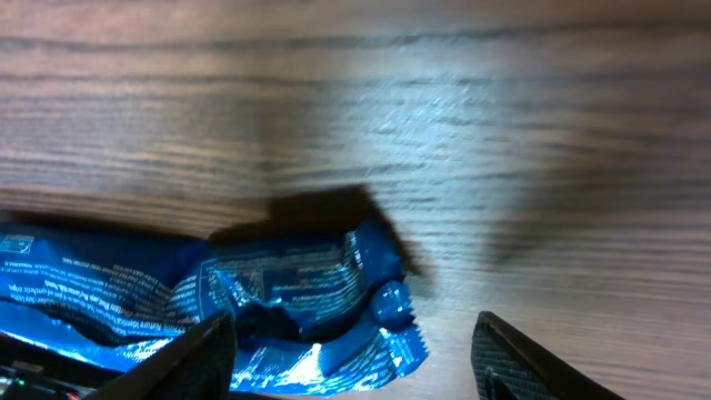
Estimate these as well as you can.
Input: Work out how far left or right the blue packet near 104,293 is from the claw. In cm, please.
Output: My estimate is 8.1 centimetres left.
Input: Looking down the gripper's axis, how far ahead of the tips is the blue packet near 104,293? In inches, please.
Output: Roughly 0.8 inches ahead of the tips.
